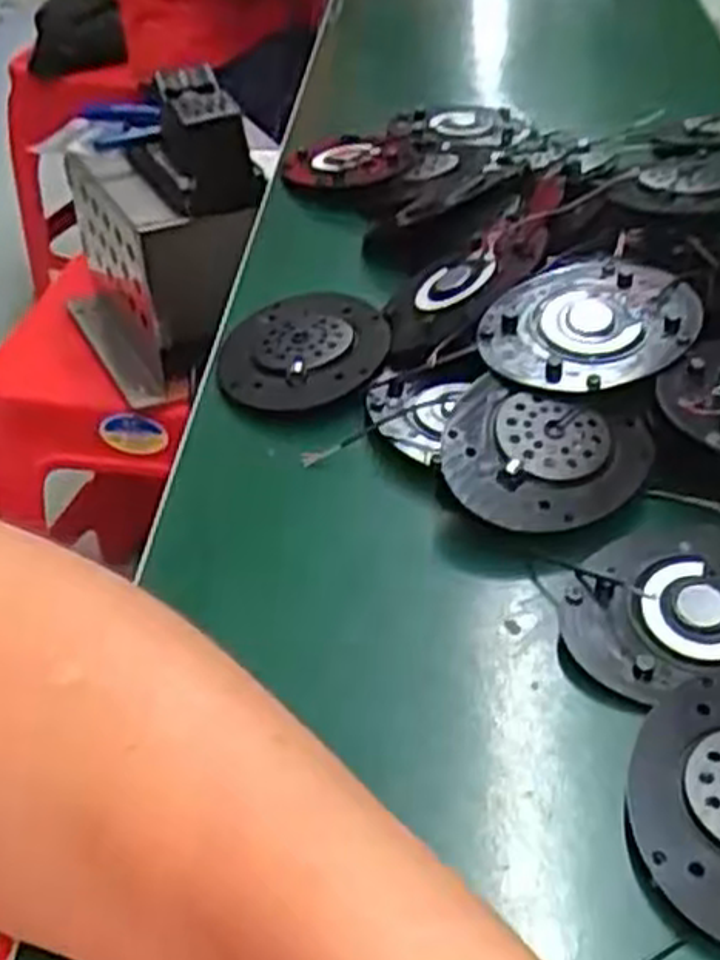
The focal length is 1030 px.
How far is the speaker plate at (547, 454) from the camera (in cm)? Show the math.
Edges: (442, 433), (639, 490)
Real span ≈ 7.1 cm
Span in the image = √((639 − 442)² + (490 − 433)²) = 205 px
Depth = focal length × real span / span in the image = 1030 × 7.1 / 205 = 35.7 cm
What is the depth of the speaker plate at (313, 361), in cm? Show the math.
Edges: (217, 381), (389, 324)
Real span ≈ 7.5 cm
Span in the image = √((389 − 217)² + (381 − 324)²) = 181 px
Depth = focal length × real span / span in the image = 1030 × 7.5 / 181 = 42.7 cm
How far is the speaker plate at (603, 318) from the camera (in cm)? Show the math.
Edges: (481, 357), (699, 295)
Real span ≈ 8.6 cm
Span in the image = √((699 − 481)² + (357 − 295)²) = 227 px
Depth = focal length × real span / span in the image = 1030 × 8.6 / 227 = 39.0 cm
